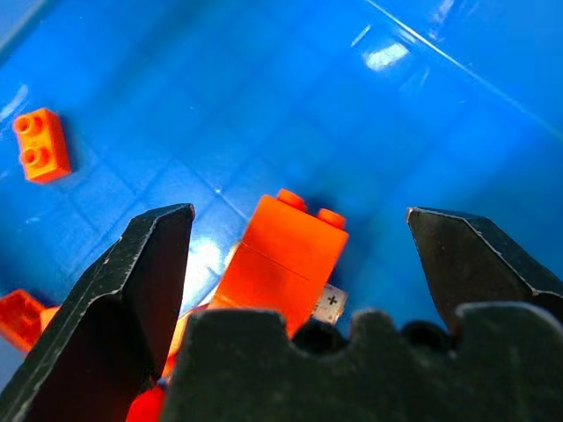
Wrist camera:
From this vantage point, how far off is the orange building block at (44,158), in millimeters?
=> Roughly 160 millimeters
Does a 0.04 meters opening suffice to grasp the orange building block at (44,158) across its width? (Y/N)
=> Y
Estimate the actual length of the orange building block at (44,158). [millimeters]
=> Roughly 34 millimeters
